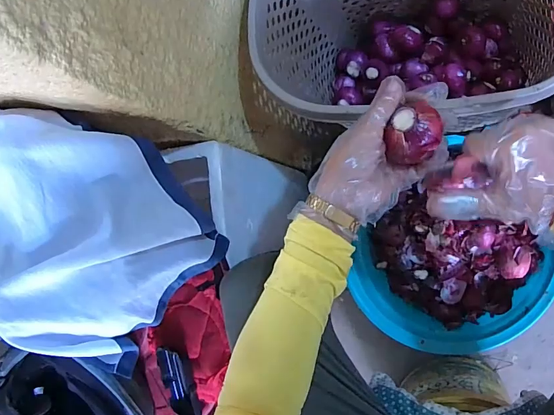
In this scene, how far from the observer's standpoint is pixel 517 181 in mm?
296

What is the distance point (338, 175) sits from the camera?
346 mm

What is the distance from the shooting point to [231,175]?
57.1cm

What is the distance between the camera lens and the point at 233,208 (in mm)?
565

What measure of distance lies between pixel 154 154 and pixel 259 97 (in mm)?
285

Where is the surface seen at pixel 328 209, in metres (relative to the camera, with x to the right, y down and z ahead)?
(0.044, 0.001, 0.350)

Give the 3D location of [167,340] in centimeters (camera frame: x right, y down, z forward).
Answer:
(-16.3, 18.6, 54.5)

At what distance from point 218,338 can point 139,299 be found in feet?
0.417

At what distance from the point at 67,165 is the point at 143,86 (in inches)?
4.51

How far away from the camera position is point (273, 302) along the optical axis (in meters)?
0.352

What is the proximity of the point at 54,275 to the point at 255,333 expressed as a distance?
0.211m

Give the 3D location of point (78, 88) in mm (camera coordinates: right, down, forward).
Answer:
(-196, -101, 347)

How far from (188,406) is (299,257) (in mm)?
318

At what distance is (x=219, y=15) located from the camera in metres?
0.525

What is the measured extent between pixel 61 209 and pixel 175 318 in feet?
0.752

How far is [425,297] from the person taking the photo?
737mm

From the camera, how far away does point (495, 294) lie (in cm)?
65.6

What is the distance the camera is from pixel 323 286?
36.1cm
